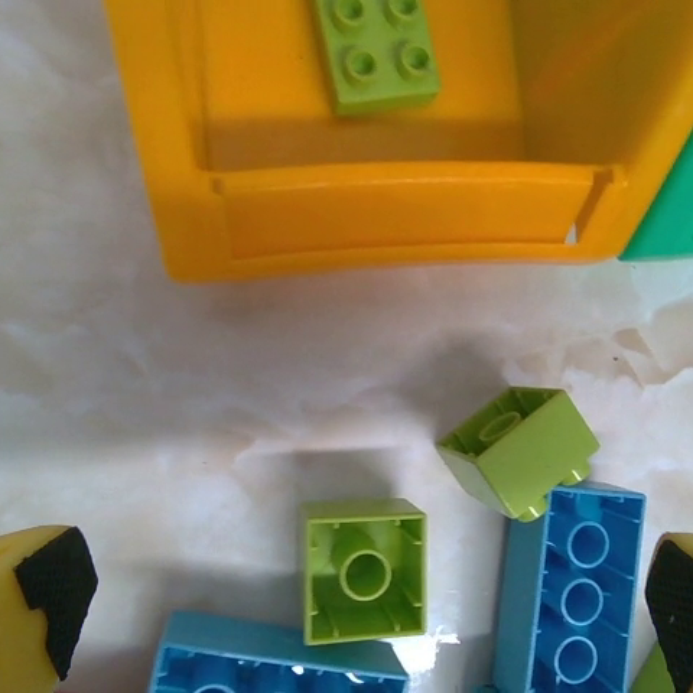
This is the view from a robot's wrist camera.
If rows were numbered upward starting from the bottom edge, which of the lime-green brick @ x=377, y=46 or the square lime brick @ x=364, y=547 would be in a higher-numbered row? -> the lime-green brick
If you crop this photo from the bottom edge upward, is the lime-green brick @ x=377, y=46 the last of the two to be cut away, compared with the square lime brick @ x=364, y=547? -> yes
